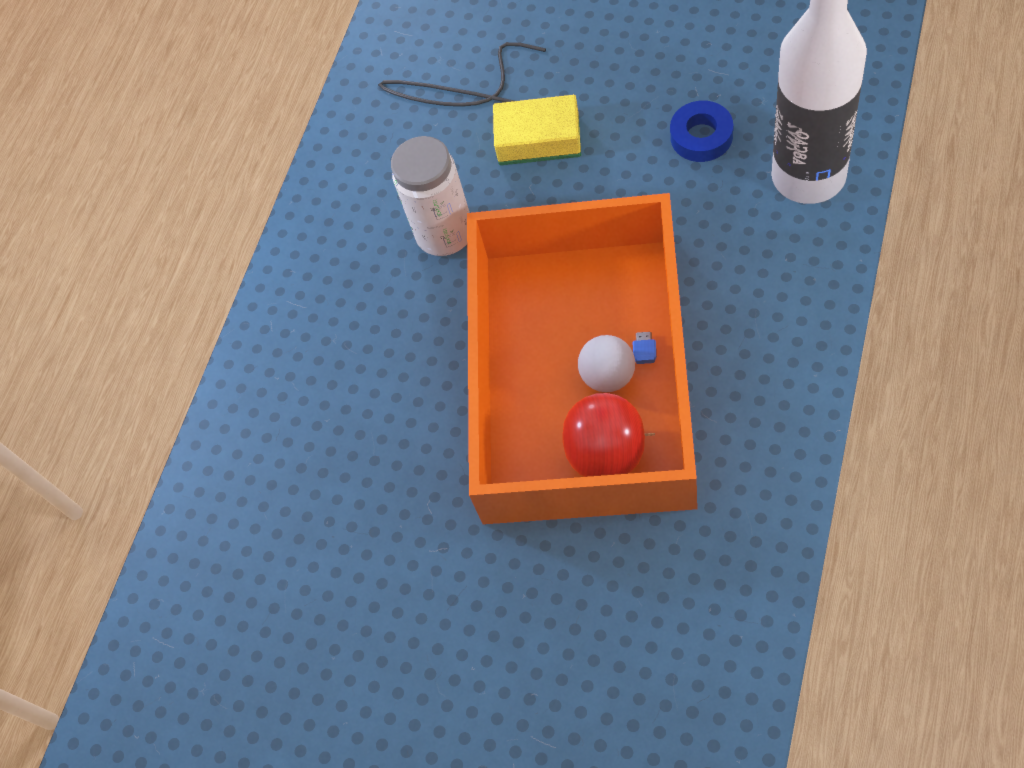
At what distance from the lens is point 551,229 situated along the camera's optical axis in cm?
126.3

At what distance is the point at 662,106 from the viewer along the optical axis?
136.8 centimetres

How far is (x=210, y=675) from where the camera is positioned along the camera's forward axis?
1.155m

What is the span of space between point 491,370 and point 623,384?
139 millimetres

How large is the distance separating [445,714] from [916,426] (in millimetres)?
1316

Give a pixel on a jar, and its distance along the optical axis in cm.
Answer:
(431, 195), 122.1 cm

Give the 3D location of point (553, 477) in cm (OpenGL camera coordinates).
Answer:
(3.9, -8.8, -119.0)

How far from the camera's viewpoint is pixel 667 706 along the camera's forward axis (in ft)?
3.558

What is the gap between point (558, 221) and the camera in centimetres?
125.1

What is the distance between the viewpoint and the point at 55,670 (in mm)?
2190

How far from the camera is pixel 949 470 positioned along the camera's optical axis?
83.58 inches

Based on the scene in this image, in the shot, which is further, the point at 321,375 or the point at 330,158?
the point at 330,158

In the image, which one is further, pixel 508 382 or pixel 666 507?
pixel 508 382

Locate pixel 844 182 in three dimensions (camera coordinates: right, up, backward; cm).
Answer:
(34.0, 20.6, -128.9)

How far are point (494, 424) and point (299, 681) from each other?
0.301 metres

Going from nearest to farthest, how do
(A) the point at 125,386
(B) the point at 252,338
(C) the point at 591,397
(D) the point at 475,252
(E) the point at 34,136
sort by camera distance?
(C) the point at 591,397 → (D) the point at 475,252 → (B) the point at 252,338 → (A) the point at 125,386 → (E) the point at 34,136

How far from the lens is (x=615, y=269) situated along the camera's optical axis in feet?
4.206

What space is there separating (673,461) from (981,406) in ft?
3.882
